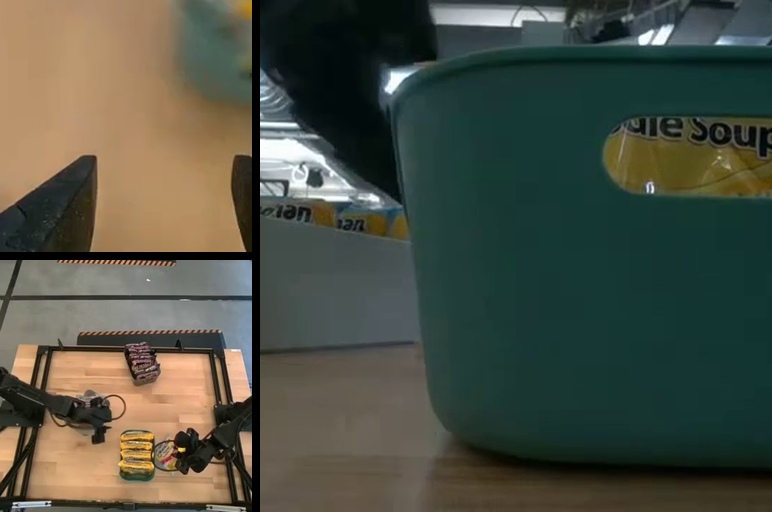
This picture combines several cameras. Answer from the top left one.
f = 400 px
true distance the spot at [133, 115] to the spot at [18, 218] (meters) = 0.173
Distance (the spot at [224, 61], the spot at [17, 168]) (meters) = 0.126
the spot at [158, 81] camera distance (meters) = 0.249
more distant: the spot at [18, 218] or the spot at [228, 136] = spot at [228, 136]
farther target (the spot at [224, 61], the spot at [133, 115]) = spot at [133, 115]
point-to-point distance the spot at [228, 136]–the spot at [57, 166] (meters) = 0.104
